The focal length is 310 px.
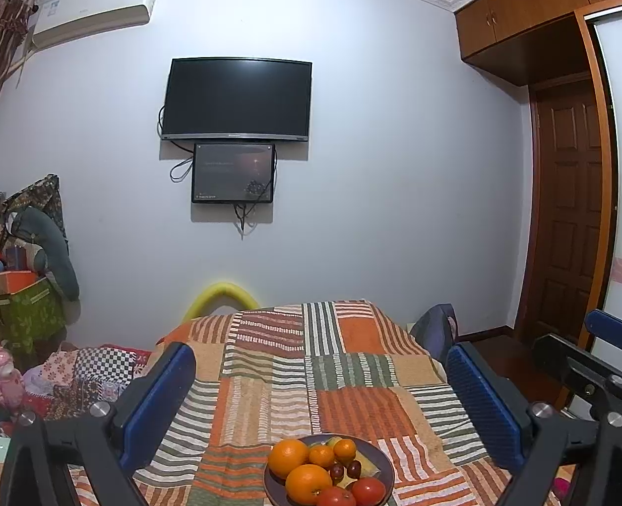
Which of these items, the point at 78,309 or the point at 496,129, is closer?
the point at 78,309

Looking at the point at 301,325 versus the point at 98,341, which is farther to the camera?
the point at 98,341

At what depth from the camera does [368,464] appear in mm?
364

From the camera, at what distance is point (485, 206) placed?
1827 millimetres

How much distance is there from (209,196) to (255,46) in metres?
0.84

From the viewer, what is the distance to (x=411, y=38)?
4.933 ft

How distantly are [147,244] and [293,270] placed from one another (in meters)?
0.79

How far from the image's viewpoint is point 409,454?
1.330 ft

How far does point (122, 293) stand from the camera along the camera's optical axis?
1.40 metres

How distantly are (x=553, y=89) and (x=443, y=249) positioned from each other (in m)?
1.54

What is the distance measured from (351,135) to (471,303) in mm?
1411

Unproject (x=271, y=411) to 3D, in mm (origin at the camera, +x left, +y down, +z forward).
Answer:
(80, 308, 536)

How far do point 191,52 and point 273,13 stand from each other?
0.50 metres

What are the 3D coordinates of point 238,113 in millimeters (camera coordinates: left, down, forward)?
(350, -668, 1331)

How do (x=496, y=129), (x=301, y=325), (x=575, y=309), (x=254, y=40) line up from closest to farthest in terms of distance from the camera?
(x=301, y=325) < (x=254, y=40) < (x=575, y=309) < (x=496, y=129)

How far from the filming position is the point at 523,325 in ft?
6.29

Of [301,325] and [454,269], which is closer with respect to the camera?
[301,325]

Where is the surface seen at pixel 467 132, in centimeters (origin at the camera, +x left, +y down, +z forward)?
(-101.7, -79.3, 170.0)

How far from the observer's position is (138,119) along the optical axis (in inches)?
50.06

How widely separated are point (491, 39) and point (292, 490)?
218.8 cm

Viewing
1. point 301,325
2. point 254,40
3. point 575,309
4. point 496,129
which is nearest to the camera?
point 301,325

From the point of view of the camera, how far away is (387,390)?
2.039 ft

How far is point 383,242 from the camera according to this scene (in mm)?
1690
